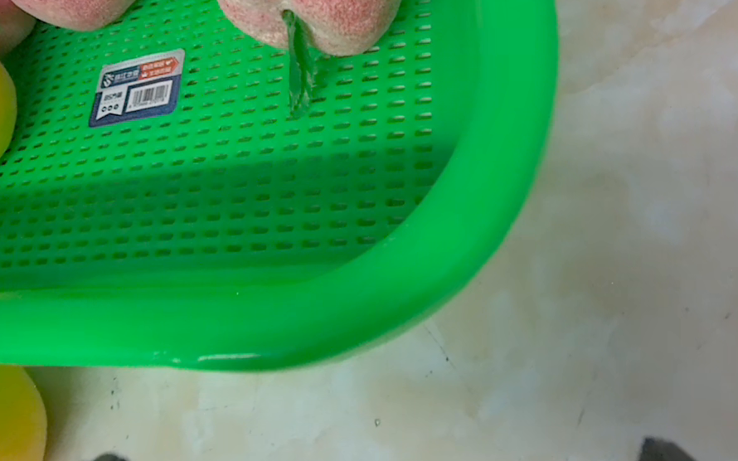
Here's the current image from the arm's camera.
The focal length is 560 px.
Depth to the spot at pixel (x=663, y=222), please.
Options: 49.9 cm | 18.4 cm | 30.3 cm
=> 18.4 cm
Estimate the camera's range to the spot at pixel (x=672, y=415).
Options: 17.0 cm | 9.2 cm | 5.0 cm | 31.3 cm
=> 17.0 cm
Distance, the spot at pixel (x=672, y=415) to the spot at pixel (x=622, y=41)?
Options: 12.4 cm | 7.1 cm | 4.1 cm
=> 12.4 cm
When you look at this photo, can you tell me which of the two, the spot at pixel (x=427, y=251) or the spot at pixel (x=622, y=41), is positioned farther away from the camera that took it?
Options: the spot at pixel (x=427, y=251) | the spot at pixel (x=622, y=41)
=> the spot at pixel (x=622, y=41)
For this photo, is the spot at pixel (x=352, y=41) or the spot at pixel (x=648, y=364) closer to the camera?
Options: the spot at pixel (x=648, y=364) | the spot at pixel (x=352, y=41)
=> the spot at pixel (x=648, y=364)
